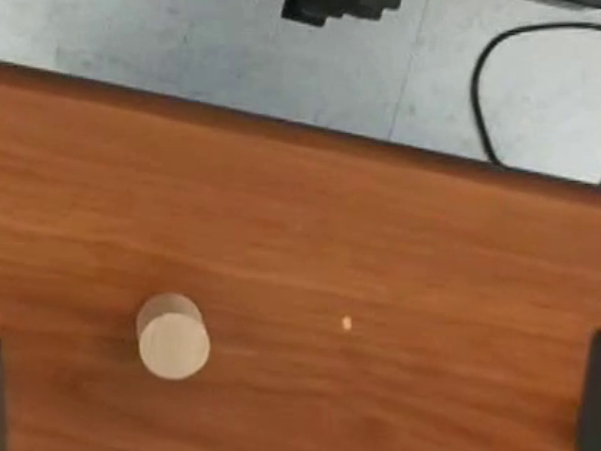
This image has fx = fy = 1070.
i need the depth for pixel column 403, row 337
Answer in cm.
Maybe 49.1cm.
Give a pixel on the cylinder, and its distance along the optical axis in cm. Answer "none" if you can't see it.
column 175, row 345, 44.7cm
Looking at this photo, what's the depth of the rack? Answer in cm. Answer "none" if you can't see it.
none
